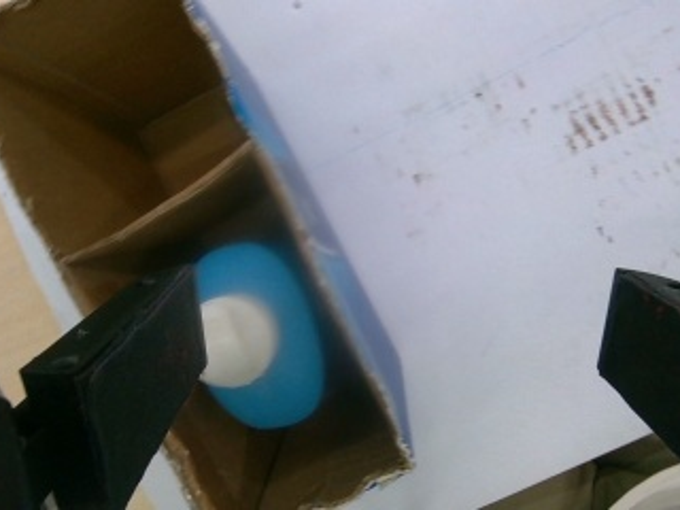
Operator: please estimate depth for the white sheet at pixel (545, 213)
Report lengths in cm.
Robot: about 34.5 cm
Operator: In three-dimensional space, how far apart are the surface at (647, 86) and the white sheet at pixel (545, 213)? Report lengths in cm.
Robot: about 12.6 cm
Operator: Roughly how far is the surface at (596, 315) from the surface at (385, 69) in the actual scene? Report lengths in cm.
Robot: about 24.6 cm
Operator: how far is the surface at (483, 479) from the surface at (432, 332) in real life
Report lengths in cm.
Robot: about 12.0 cm
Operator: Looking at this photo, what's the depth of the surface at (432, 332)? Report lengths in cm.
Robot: about 34.9 cm
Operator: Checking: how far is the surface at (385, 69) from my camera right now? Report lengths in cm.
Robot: about 34.5 cm
